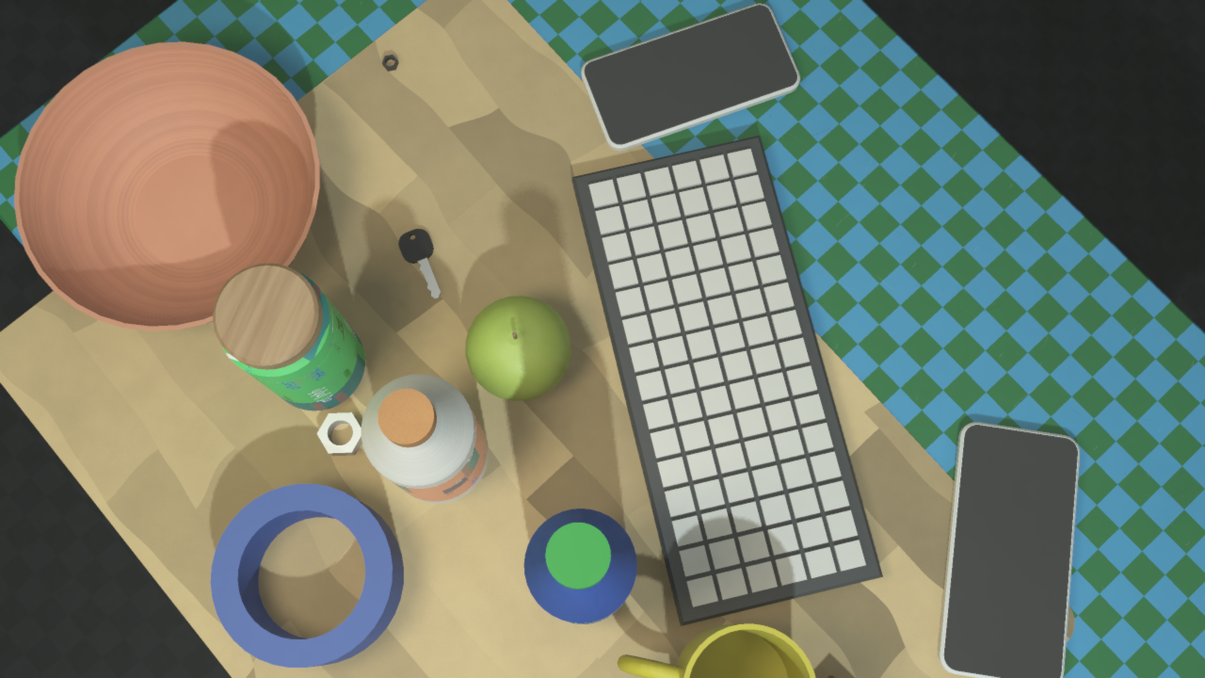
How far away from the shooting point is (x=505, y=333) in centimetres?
79.5

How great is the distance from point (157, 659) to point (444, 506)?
925 mm

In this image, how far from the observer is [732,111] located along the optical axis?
888 mm

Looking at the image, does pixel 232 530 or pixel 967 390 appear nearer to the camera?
pixel 232 530

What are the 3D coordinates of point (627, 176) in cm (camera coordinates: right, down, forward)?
(1.7, -10.8, 86.4)

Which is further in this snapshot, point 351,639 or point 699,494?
point 699,494

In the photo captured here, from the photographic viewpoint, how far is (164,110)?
87.1cm

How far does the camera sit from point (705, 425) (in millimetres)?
830

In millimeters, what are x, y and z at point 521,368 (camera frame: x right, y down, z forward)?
(-50, 18, 794)

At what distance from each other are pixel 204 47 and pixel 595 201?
27.0 cm

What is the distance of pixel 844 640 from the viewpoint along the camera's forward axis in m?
0.815

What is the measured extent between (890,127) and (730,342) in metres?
0.194

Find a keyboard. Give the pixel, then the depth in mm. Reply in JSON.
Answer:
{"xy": [724, 381], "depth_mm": 837}

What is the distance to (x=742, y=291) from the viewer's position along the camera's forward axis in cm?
85.0

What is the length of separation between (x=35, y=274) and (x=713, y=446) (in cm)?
120.0

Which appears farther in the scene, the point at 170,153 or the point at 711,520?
the point at 170,153

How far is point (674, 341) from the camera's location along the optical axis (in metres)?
0.839

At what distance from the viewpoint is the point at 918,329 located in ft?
2.822
